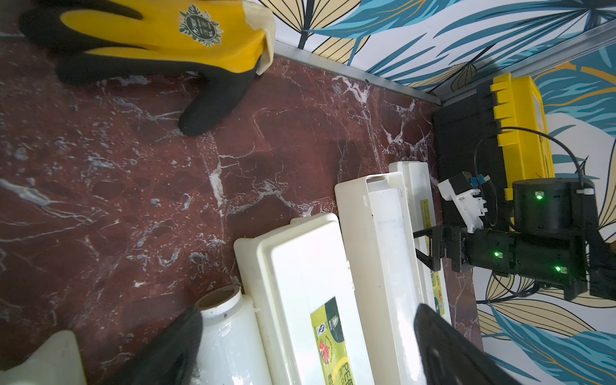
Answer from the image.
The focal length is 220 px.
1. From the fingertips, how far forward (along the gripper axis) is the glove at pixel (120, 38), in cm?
15.1 cm
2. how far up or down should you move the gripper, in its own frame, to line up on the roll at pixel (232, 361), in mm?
down by 103 mm
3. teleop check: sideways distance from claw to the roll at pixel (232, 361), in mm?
left by 60 mm
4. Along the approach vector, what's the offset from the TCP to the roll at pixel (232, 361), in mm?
34 mm
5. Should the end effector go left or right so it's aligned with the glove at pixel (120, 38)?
left
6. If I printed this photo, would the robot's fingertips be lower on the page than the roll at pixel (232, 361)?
no
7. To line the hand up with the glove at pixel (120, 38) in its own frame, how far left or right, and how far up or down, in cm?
left by 15.4 cm, then up by 11.4 cm
